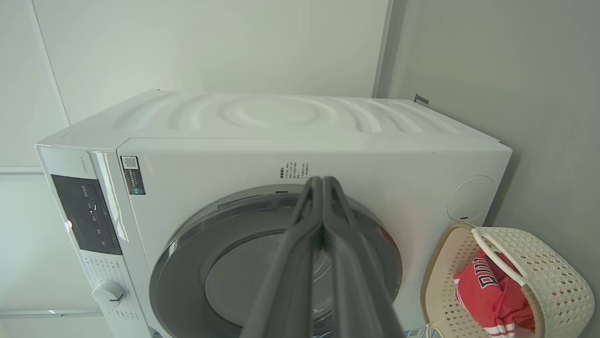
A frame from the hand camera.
The spot at pixel (x=111, y=15) sits 64 centimetres from the camera.
The spot at pixel (x=199, y=31) sits 68 centimetres from the camera.
The spot at pixel (x=185, y=30) sits 68 centimetres from the camera.
The spot at pixel (x=32, y=38) sits 65 centimetres from the camera.
The spot at pixel (x=204, y=56) sits 71 centimetres from the camera.
The spot at pixel (x=69, y=18) sits 64 centimetres from the camera.
